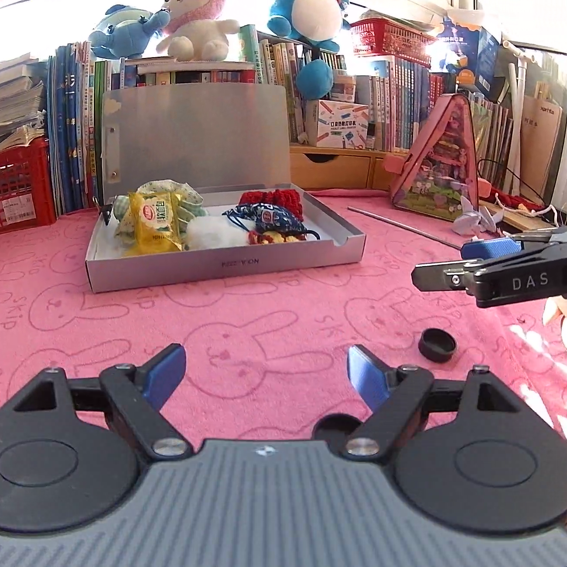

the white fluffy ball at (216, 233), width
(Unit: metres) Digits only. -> 0.060
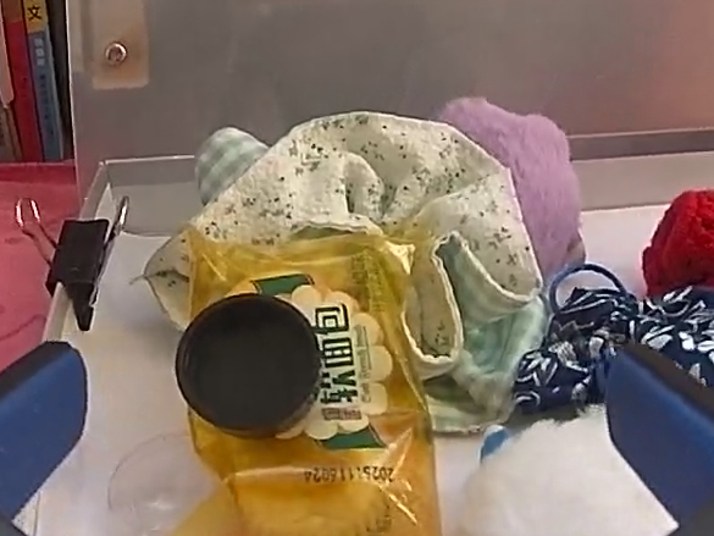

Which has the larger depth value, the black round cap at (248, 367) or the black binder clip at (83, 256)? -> black binder clip
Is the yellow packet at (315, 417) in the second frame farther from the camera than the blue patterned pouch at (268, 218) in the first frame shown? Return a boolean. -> False
